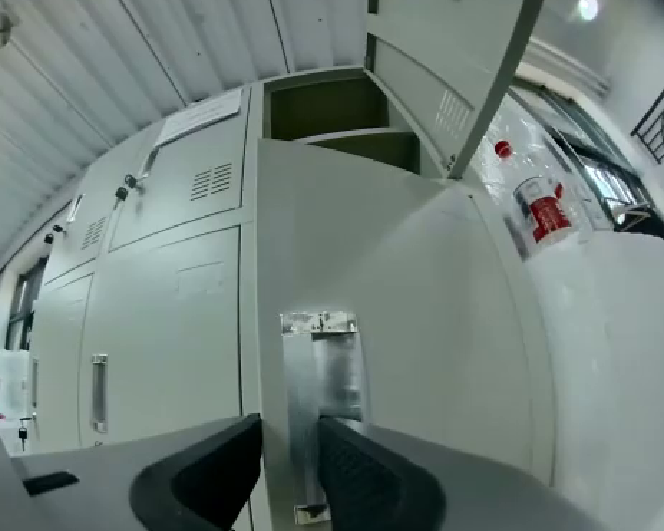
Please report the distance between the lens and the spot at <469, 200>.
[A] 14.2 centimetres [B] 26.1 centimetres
B
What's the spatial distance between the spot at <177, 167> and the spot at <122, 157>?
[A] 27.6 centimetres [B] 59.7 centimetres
A
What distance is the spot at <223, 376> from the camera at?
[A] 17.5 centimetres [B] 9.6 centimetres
A
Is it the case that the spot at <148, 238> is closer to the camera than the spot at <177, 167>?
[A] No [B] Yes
B
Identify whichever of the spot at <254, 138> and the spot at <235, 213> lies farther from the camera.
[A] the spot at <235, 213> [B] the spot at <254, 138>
B
